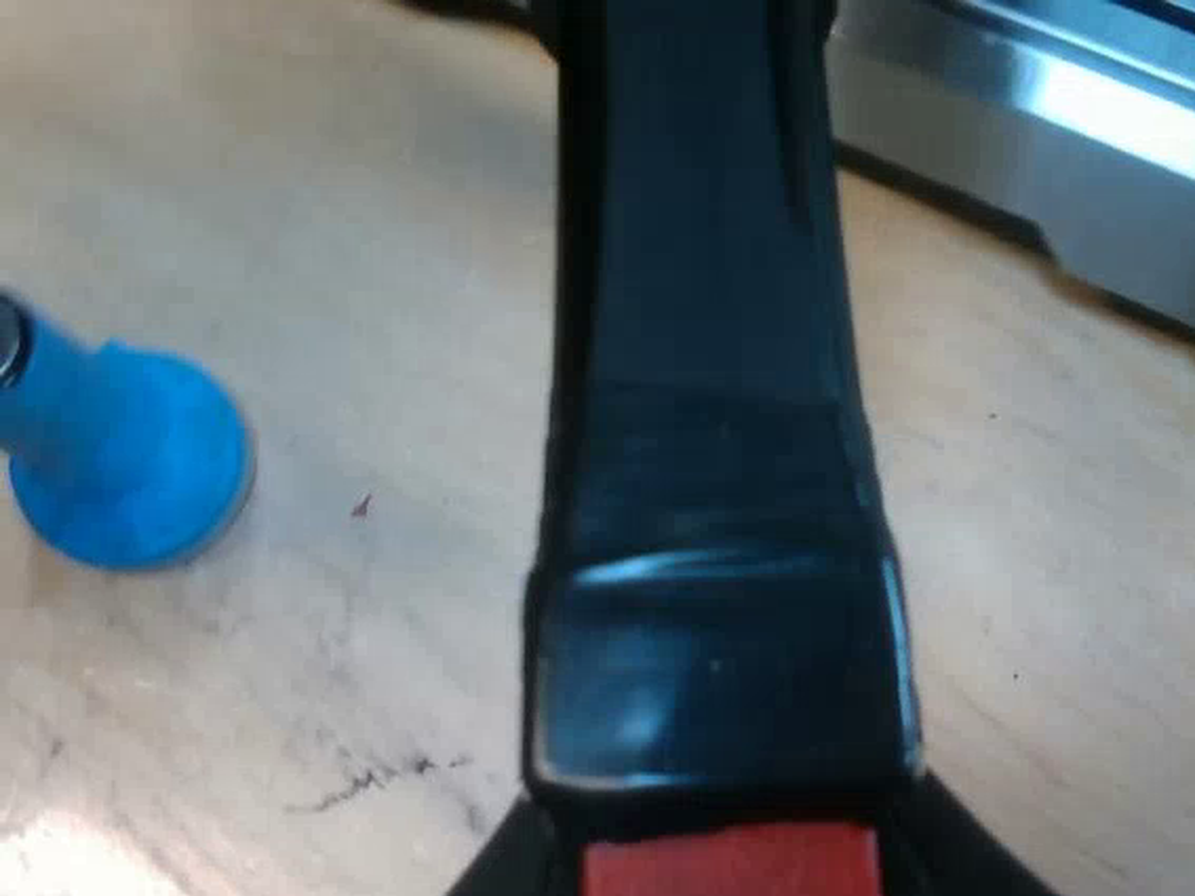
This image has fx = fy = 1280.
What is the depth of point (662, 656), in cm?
8.3
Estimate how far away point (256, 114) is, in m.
0.321
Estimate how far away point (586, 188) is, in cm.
9.5
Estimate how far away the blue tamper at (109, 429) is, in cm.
27.7
